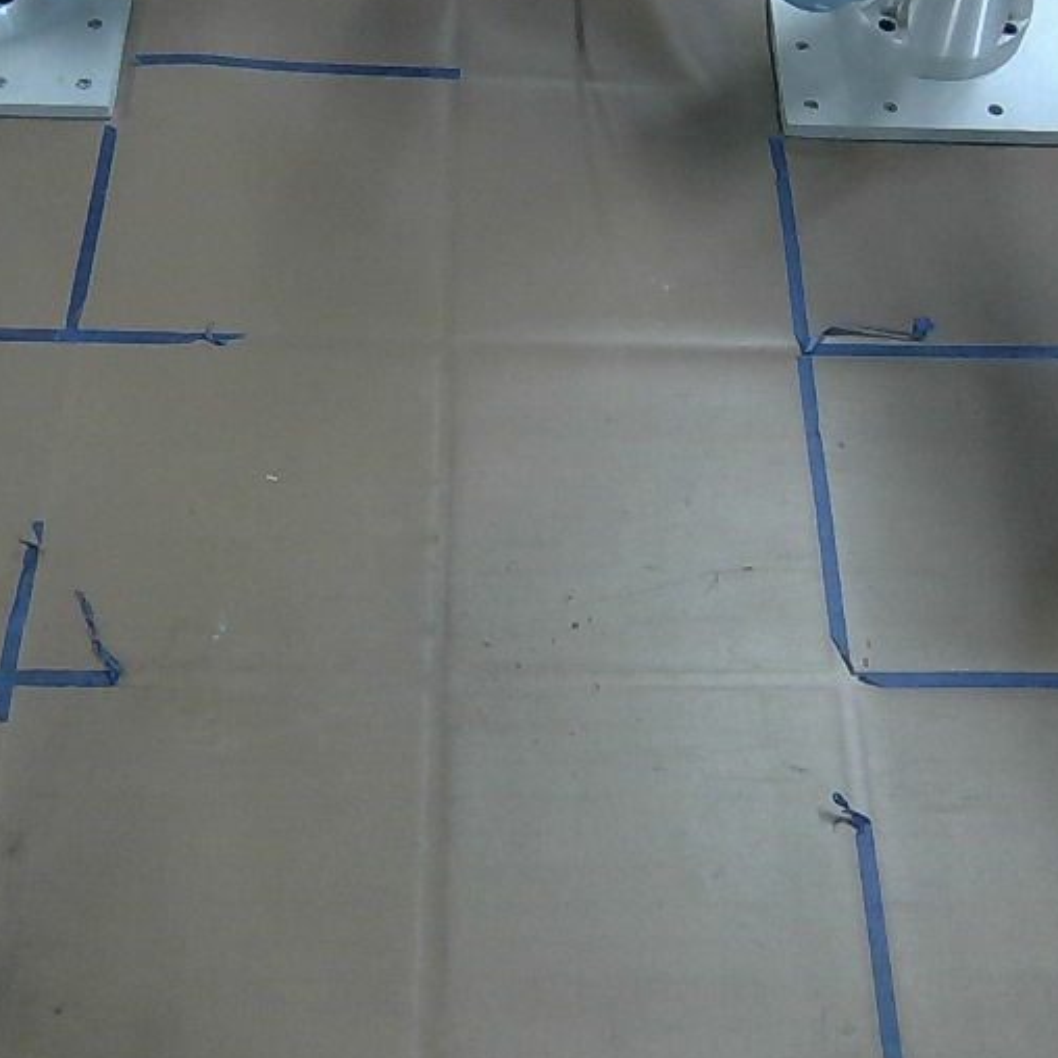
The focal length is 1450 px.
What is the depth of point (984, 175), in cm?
107.0
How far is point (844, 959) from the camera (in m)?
0.79
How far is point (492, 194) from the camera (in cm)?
103.5
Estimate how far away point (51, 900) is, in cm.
78.2
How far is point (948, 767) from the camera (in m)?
0.84
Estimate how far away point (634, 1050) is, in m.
0.76
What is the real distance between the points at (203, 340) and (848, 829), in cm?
51.2
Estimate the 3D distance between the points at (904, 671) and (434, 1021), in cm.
33.8
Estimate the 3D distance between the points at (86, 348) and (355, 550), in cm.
23.5
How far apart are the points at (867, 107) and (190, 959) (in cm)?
75.0
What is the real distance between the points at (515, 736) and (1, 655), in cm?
30.5
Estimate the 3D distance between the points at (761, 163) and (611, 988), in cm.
59.0
